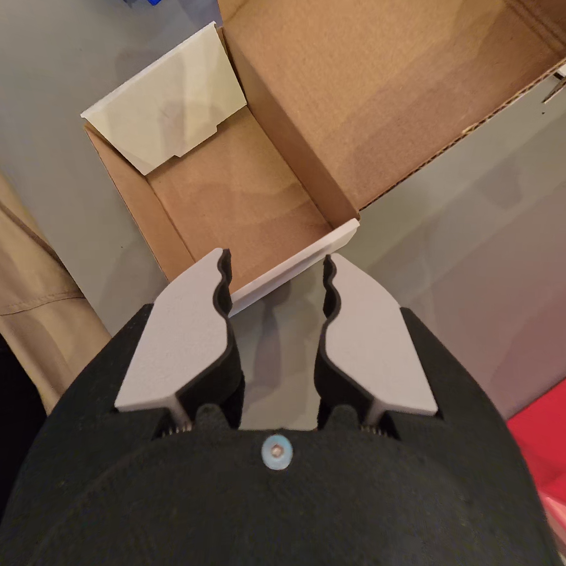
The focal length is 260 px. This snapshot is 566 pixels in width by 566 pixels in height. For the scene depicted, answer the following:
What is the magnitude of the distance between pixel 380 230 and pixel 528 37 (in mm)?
109

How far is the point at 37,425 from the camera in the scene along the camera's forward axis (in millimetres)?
190

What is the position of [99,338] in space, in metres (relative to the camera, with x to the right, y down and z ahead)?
(-0.162, 0.048, 0.227)

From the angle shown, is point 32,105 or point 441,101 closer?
point 441,101

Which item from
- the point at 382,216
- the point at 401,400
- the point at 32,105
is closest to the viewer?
the point at 401,400

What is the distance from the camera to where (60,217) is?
216 millimetres

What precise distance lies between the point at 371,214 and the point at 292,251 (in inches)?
2.50

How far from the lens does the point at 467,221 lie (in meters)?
0.181

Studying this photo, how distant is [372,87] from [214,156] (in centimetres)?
12.5

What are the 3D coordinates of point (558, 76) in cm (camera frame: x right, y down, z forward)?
(19.1, -14.4, 17.9)

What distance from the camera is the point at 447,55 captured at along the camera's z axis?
120 mm

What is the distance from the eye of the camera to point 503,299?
0.176 meters

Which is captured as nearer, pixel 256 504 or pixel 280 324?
pixel 256 504

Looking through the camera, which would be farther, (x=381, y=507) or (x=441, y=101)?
(x=441, y=101)

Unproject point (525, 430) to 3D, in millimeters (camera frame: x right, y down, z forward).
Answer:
(137, 82, 153)

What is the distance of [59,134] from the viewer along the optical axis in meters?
0.223

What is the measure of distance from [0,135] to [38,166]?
2.20 inches

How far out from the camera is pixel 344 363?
72mm

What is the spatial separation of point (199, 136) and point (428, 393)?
0.220m

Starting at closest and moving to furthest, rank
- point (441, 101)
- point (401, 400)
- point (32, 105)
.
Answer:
point (401, 400)
point (441, 101)
point (32, 105)

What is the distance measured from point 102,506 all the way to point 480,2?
0.701 ft

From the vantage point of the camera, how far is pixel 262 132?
200mm

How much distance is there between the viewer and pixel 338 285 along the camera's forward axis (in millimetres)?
102
